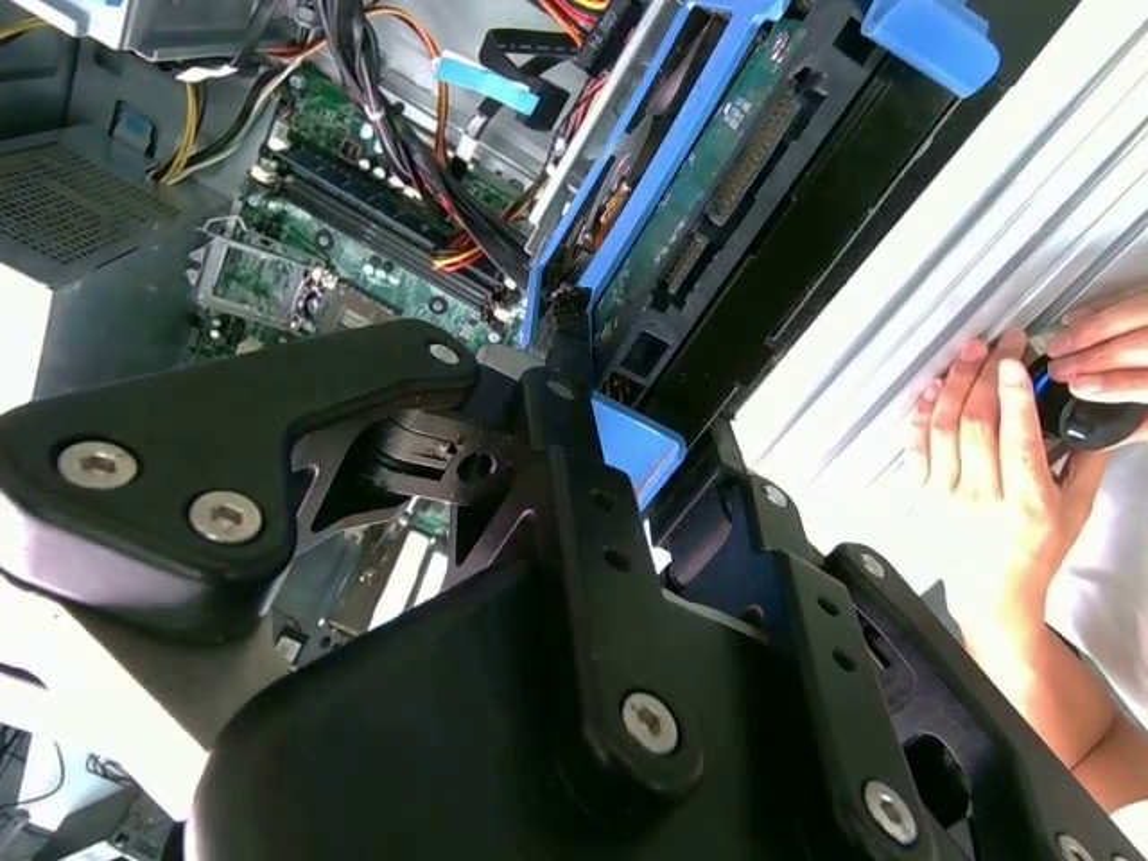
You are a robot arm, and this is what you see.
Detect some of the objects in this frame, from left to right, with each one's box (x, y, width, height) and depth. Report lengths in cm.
green motherboard: [190, 68, 330, 293], 42.5 cm
cyan cable connector: [436, 52, 104, 65], 19.2 cm

